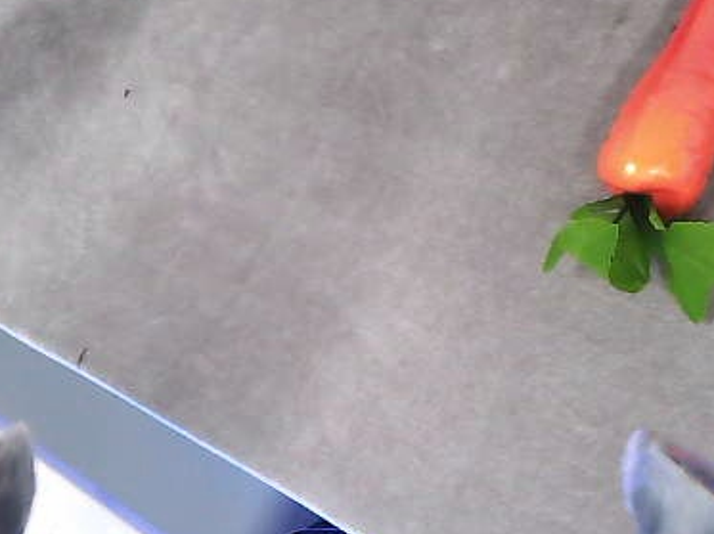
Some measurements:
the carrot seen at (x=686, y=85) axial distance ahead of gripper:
23.2 cm
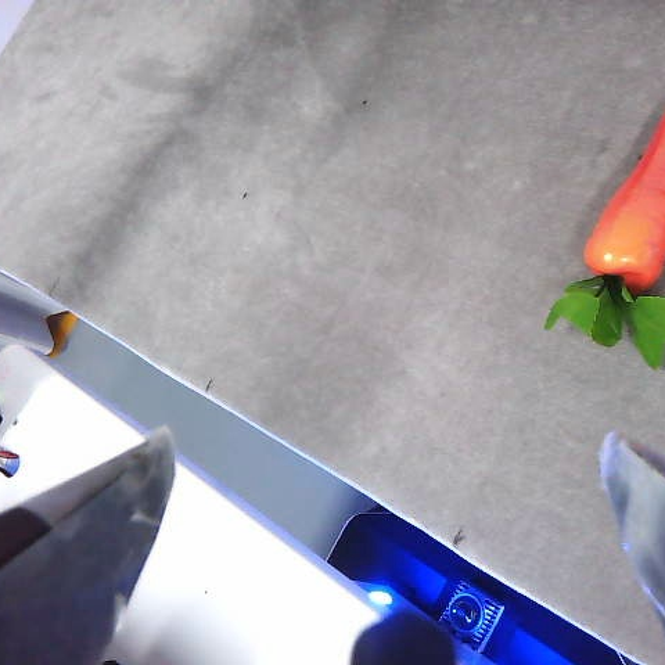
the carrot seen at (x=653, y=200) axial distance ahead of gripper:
23.0 cm
